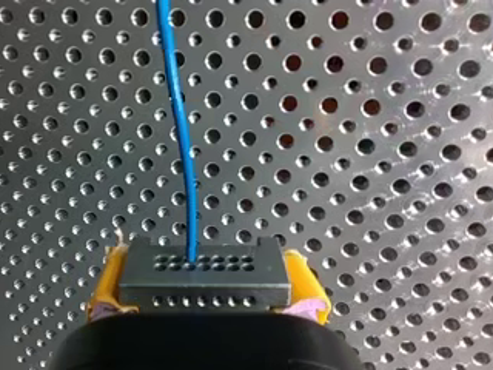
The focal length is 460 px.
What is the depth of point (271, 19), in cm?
22.9
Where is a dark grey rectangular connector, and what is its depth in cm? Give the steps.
Pixel: (234, 281)
Edge pixels: (122, 274), (287, 274)
Span in the image = 287 - 122 = 165 px
Physical span ~ 4.0 cm
Distance = focal length * physical span / span in the image = 460 * 4.0 / 165 = 11.2 cm
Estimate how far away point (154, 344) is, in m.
0.078
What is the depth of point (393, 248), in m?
0.258
